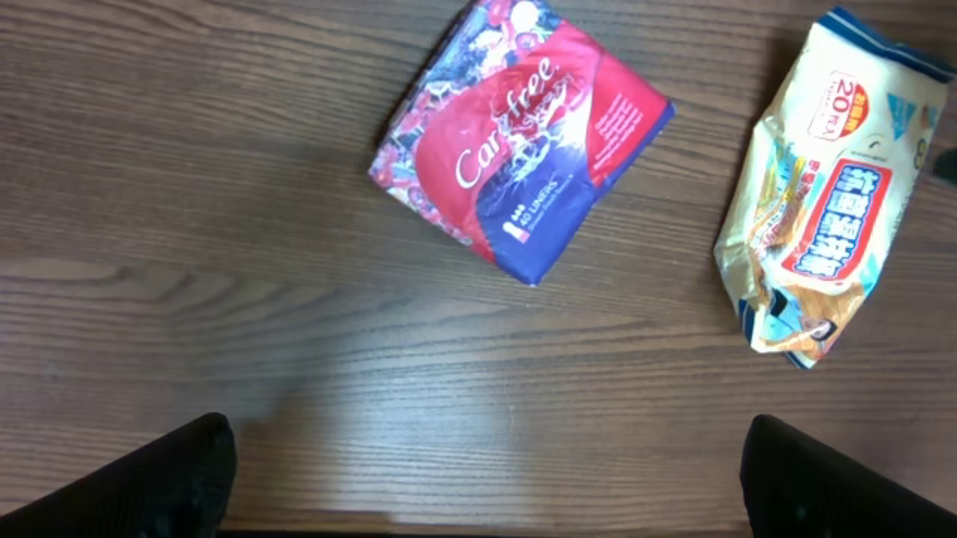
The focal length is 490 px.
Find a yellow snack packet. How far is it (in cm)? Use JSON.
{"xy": [821, 189], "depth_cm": 31.5}
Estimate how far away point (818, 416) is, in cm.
40.9
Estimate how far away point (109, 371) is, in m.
0.322
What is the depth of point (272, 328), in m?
0.328
